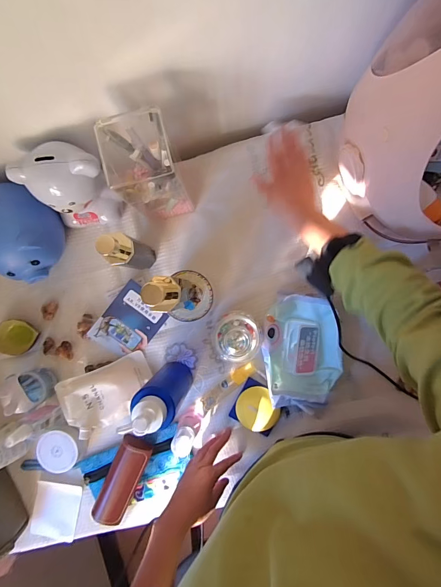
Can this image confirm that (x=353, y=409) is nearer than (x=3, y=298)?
Yes

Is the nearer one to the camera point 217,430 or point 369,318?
point 369,318

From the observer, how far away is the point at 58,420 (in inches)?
24.42

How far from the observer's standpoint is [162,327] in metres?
0.622

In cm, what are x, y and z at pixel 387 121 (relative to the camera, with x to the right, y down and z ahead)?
(18.1, -18.7, 36.2)

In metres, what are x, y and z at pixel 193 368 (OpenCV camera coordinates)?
(-0.050, 0.139, 0.616)

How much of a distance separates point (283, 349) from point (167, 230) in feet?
0.999

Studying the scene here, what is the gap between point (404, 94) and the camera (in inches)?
12.92

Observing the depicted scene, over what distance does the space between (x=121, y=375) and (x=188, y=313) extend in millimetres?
180

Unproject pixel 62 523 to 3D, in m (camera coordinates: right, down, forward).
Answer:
(-0.304, 0.442, 0.640)

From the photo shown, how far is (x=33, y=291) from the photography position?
0.626 meters

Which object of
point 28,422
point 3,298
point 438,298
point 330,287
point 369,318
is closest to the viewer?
point 438,298

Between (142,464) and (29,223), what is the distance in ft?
1.483

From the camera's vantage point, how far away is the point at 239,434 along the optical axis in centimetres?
62.9

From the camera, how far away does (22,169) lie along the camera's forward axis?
0.477 metres

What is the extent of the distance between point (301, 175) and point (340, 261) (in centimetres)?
18.2

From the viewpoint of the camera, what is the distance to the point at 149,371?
2.032ft

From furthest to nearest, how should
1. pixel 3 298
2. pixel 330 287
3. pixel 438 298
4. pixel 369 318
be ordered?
pixel 3 298 → pixel 330 287 → pixel 369 318 → pixel 438 298

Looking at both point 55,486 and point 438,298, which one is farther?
point 55,486

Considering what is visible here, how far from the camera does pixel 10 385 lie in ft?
1.818

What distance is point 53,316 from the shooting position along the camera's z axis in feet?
2.073

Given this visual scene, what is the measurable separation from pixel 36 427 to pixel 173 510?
0.269 meters

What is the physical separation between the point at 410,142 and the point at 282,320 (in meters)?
0.339
